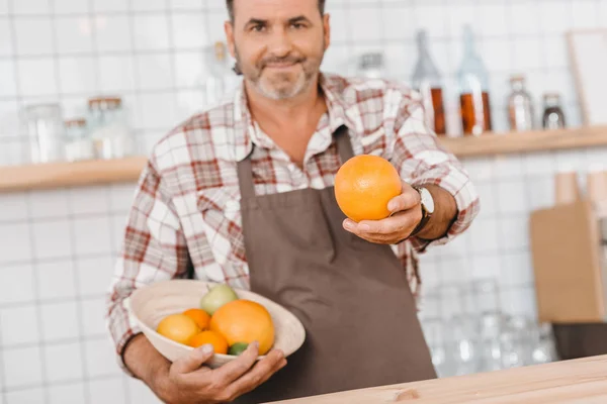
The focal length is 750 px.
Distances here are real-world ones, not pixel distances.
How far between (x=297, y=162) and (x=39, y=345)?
3.73 feet

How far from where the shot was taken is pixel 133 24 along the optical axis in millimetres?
2191

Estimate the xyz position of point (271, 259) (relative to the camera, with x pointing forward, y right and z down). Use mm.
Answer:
(1290, -55, 99)

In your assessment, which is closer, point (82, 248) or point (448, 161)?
point (448, 161)

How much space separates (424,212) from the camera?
1.05 meters

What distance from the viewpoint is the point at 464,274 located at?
92.7 inches

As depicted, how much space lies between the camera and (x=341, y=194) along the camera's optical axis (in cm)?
102

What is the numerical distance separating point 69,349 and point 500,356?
123cm

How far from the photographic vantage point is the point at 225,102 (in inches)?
56.7

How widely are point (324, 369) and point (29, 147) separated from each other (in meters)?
1.24

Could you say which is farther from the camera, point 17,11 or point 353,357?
point 17,11

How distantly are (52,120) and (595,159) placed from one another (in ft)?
5.54

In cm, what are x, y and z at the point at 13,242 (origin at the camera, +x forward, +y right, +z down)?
(211, -82, 12)

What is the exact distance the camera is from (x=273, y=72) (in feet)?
4.30

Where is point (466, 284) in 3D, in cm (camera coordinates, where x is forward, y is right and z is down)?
(233, 51, 26)

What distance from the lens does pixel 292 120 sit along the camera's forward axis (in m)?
1.41

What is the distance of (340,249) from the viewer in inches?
51.4

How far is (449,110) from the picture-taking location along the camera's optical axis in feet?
7.34

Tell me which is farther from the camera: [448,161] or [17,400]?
[17,400]

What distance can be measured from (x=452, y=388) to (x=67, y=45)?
1.74 metres

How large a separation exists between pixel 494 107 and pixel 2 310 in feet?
5.28
